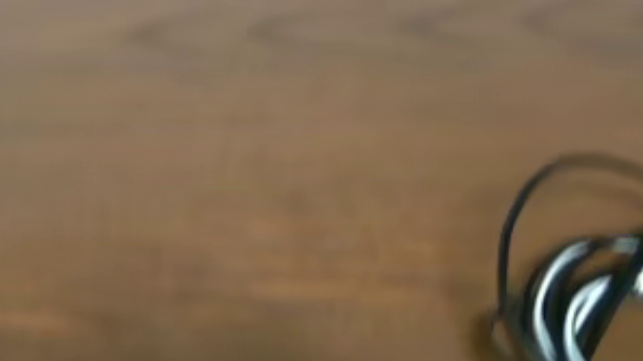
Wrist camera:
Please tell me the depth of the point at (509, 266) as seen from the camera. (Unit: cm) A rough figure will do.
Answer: around 35 cm
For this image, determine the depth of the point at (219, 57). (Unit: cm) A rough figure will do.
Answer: around 48 cm
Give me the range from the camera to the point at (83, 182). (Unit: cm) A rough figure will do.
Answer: around 38 cm
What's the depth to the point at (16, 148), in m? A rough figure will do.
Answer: around 0.40 m
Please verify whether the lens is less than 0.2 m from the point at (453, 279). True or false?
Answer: false
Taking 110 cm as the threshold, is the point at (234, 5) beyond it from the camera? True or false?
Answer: false
